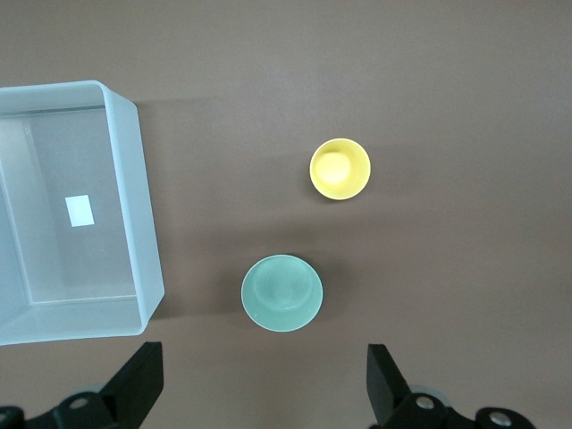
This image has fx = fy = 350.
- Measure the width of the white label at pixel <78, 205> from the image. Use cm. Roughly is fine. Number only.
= 4
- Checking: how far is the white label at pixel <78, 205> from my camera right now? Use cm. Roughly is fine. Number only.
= 53
